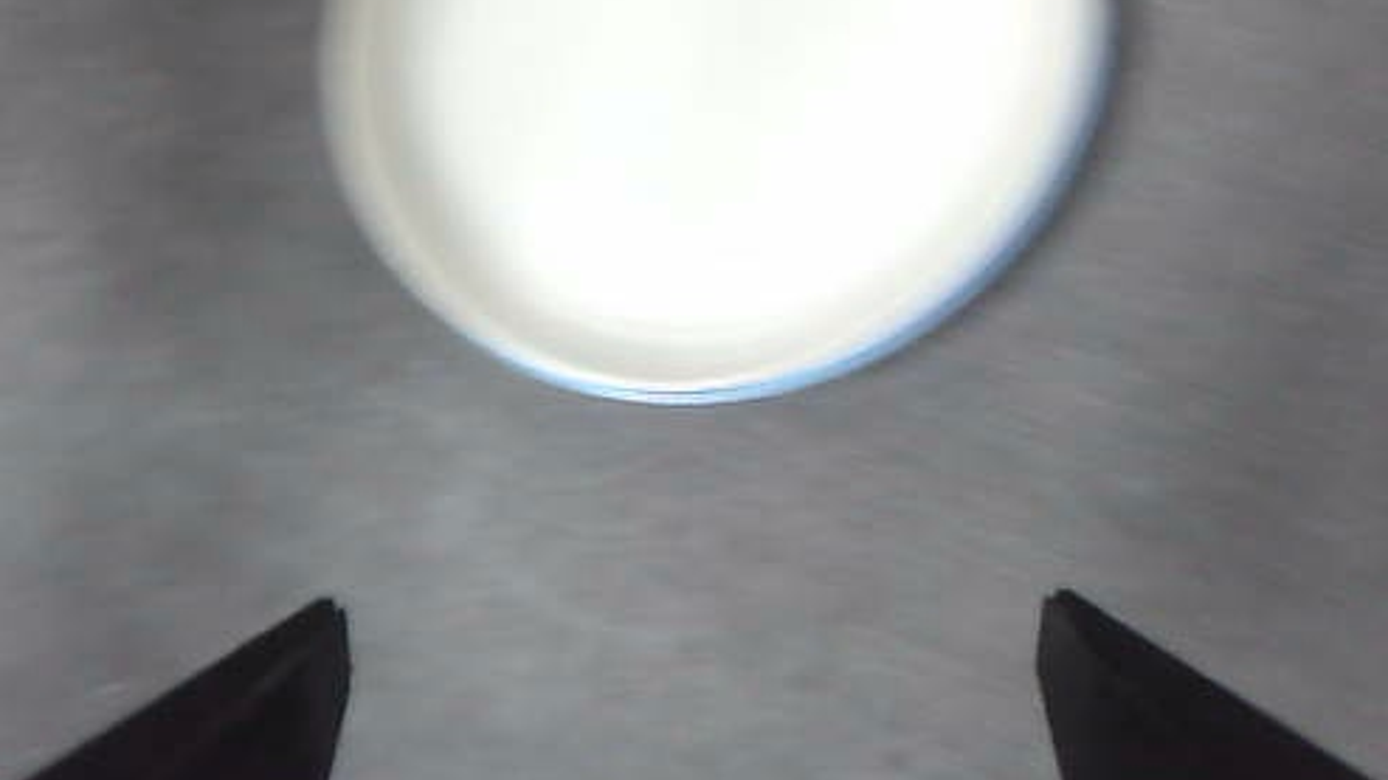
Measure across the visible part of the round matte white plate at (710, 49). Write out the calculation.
Actual size: about 23.4 cm
Edge pixels: (325, 39), (1102, 39)
Size in the image = 1102 - 325 = 777 px
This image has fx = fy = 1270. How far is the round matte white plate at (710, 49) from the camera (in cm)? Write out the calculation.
Distance from the camera = focal length * actual size / size in the image = 1270 * 23.4 / 777 = 38.2 cm
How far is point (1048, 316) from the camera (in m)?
0.329
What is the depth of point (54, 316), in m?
0.401
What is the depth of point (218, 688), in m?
0.102
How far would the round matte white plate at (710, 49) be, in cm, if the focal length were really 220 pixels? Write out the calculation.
Distance from the camera = focal length * actual size / size in the image = 220 * 23.4 / 777 = 6.6 cm
